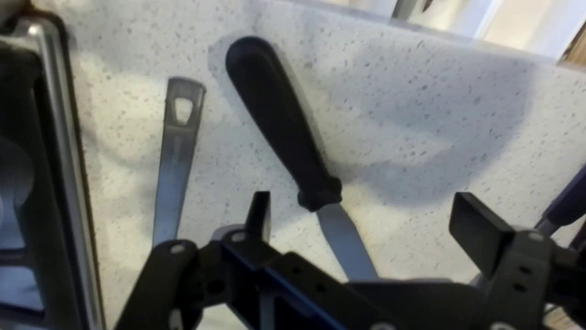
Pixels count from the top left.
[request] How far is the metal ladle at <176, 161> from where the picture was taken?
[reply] 23.0 centimetres
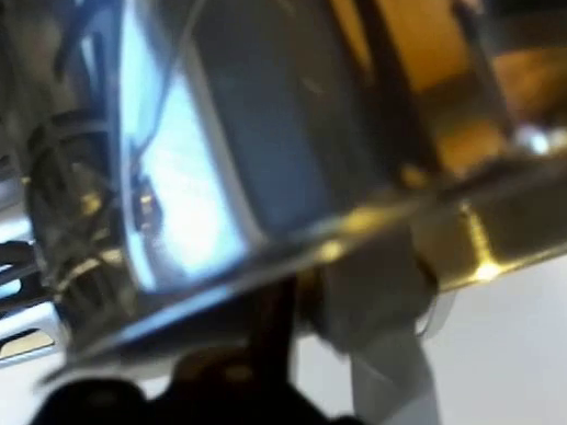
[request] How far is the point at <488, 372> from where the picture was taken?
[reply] 58.2 centimetres
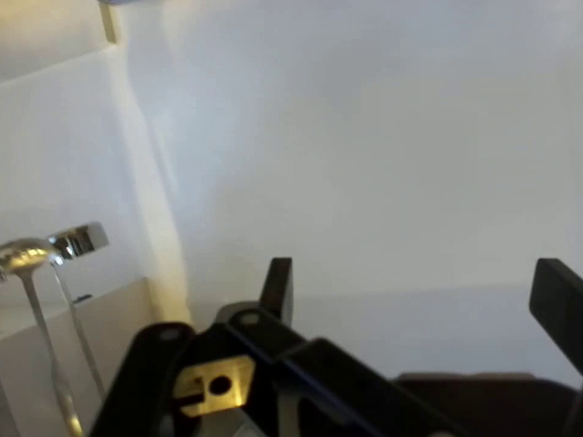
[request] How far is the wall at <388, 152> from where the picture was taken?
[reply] 58.9 centimetres
